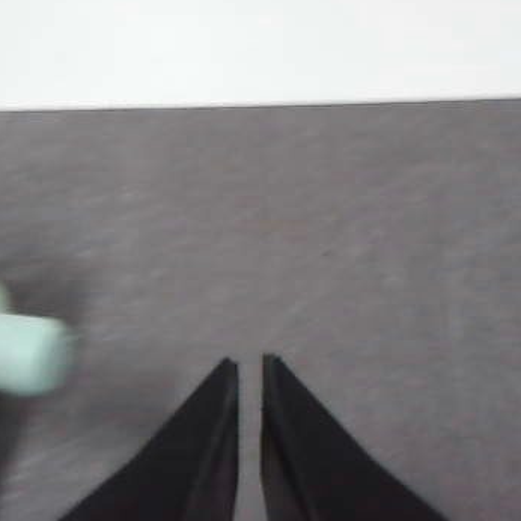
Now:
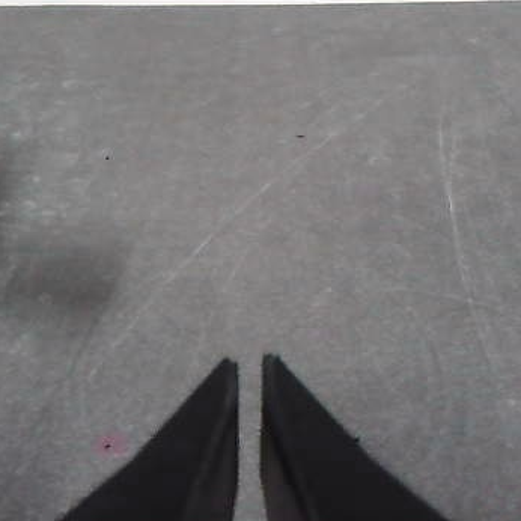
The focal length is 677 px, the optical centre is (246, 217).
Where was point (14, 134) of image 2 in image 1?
[81, 254]
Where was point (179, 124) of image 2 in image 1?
[221, 241]
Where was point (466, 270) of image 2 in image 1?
[464, 398]
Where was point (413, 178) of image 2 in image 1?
[423, 301]
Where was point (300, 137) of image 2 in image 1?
[326, 255]
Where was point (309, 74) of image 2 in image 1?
[335, 185]
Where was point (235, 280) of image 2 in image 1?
hidden
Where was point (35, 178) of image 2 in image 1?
[102, 300]
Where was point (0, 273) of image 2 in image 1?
[78, 397]
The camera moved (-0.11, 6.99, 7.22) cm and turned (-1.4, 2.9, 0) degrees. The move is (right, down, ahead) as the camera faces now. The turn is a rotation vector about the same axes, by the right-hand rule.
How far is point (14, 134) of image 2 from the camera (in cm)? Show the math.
Match in image 1: (81, 254)
Lens distortion: small
Corrected for the turn = (81, 254) rotated by (1.4, -2.9, 0) degrees = (44, 238)
Disparity in y = 238 - 134 = 104 px
Pixels from centre = 238 - 217 = 21 px
Depth = (focal length * move down - pixels from centre * move ahead) / disparity = (677 * 6.99 - 21 * 7.22) / 104 = (4732.23 - 151.62) / 104 = 4580.61 / 104 = 44.0 cm
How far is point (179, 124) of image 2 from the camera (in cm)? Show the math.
Match in image 1: (221, 241)
Lens distortion: small
Corrected for the turn = (221, 241) rotated by (1.4, -2.9, 0) degrees = (187, 224)
Disparity in y = 224 - 124 = 100 px
Pixels from centre = 224 - 217 = 7 px
Depth = (focal length * move down - pixels from centre * move ahead) / disparity = (677 * 6.99 - 7 * 7.22) / 100 = (4732.23 - 50.54) / 100 = 4681.69 / 100 = 46.8 cm
